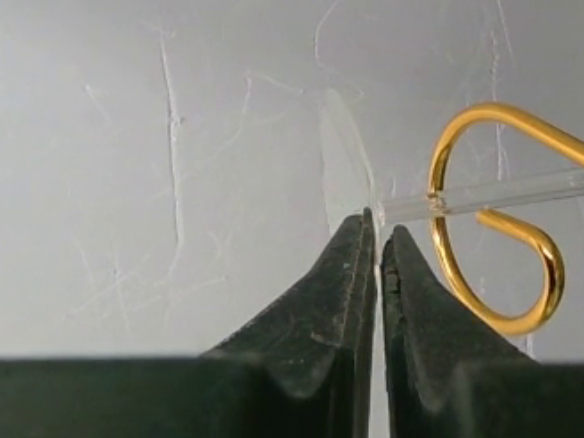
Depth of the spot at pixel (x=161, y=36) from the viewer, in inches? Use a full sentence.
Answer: From where the picture was taken, the spot at pixel (x=161, y=36) is about 14.0 in away.
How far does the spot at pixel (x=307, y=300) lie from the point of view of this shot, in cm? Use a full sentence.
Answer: The distance between the lens and the spot at pixel (x=307, y=300) is 9.8 cm.
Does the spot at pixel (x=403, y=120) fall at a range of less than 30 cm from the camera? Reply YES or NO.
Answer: NO
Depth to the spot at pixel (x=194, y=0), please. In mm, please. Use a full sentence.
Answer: Along the camera's viewing axis, the spot at pixel (x=194, y=0) is 362 mm out.
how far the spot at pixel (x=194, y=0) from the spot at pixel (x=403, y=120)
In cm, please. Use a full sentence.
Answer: The actual distance between the spot at pixel (x=194, y=0) and the spot at pixel (x=403, y=120) is close to 13.1 cm.
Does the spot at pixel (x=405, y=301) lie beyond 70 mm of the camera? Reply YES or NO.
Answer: YES
